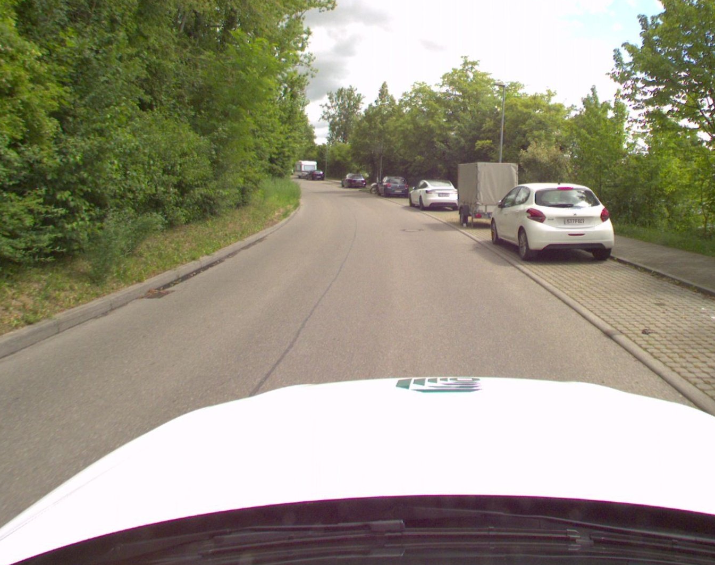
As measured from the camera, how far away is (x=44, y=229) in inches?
287

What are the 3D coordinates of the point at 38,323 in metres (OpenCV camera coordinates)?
(-3.25, 0.36, 6.10)

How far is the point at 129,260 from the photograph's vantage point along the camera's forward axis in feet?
27.7

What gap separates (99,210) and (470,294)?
5.24 meters

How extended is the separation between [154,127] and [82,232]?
2.02 metres

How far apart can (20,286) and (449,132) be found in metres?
30.2

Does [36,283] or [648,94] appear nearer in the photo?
[36,283]

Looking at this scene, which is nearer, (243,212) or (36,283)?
(36,283)

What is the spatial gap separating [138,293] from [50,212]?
1.68 metres

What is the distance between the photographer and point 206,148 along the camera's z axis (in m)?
12.0

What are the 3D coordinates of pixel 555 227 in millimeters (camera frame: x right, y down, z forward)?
(3613, -947, 8910)

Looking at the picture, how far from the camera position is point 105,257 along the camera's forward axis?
792 centimetres

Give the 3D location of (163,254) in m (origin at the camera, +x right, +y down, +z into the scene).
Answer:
(-3.23, -0.53, 9.47)

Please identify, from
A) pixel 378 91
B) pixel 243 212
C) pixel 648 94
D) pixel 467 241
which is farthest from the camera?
pixel 378 91

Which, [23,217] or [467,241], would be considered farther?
[467,241]

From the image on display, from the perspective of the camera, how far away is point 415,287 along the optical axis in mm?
7716

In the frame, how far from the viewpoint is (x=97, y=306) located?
6.93 m

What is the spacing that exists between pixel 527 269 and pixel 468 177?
8.30 m

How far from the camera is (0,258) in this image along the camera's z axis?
21.5ft

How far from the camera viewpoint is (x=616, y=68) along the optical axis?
1192 centimetres

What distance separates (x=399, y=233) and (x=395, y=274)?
21.2 feet

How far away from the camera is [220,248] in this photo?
11618 millimetres

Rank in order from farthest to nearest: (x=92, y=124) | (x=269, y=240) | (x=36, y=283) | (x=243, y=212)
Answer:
1. (x=243, y=212)
2. (x=269, y=240)
3. (x=92, y=124)
4. (x=36, y=283)
